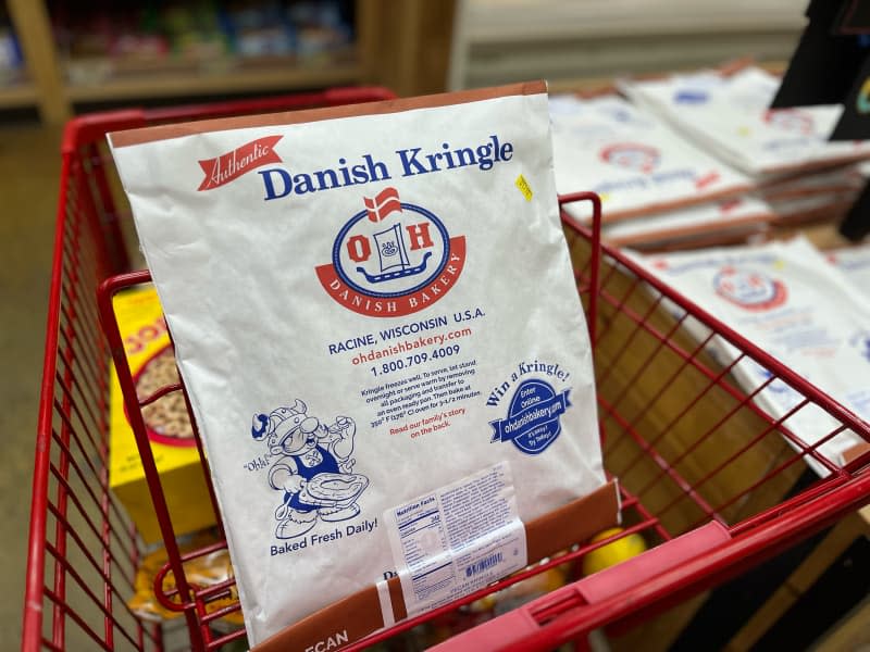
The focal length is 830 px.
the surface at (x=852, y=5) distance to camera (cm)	73
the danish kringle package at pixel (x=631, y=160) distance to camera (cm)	93
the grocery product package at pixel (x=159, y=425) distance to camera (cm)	66
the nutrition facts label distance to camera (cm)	57
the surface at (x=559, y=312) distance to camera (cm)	59
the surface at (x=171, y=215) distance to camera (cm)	49
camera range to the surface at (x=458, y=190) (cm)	55
